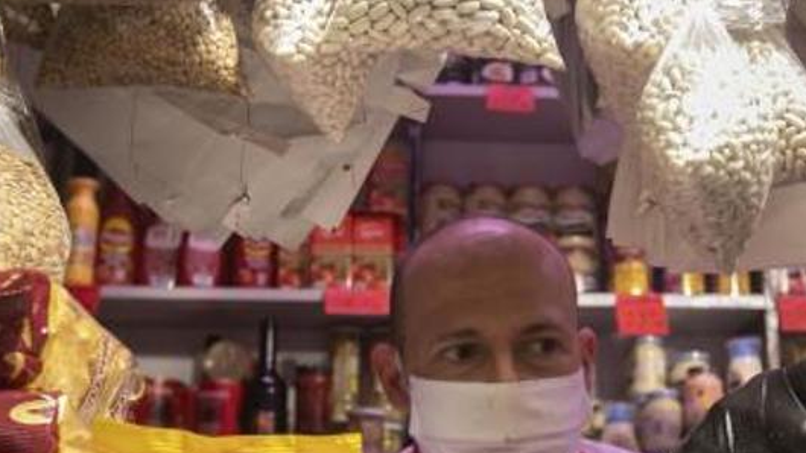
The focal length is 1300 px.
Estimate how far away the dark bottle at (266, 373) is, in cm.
340.6
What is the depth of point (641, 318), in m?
2.990
